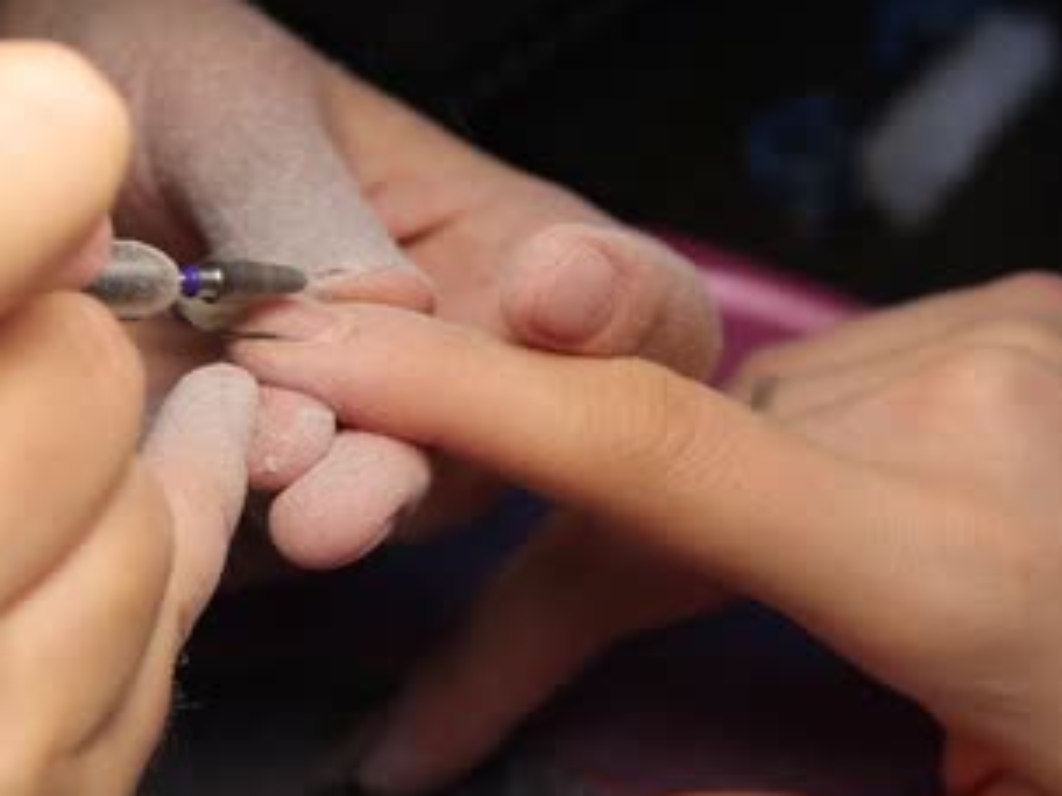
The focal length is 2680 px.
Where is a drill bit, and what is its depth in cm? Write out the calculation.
Position in the image: (176, 284)
Edge pixels: (89, 284), (305, 281)
Apparent span = sqrt((305 - 89)^2 + (284 - 281)^2) = 216 px
Real span ≈ 2.5 cm
Distance = focal length * real span / apparent span = 2680 * 2.5 / 216 = 31.0 cm
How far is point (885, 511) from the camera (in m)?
0.35
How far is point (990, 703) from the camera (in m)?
0.35
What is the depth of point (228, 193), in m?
0.38
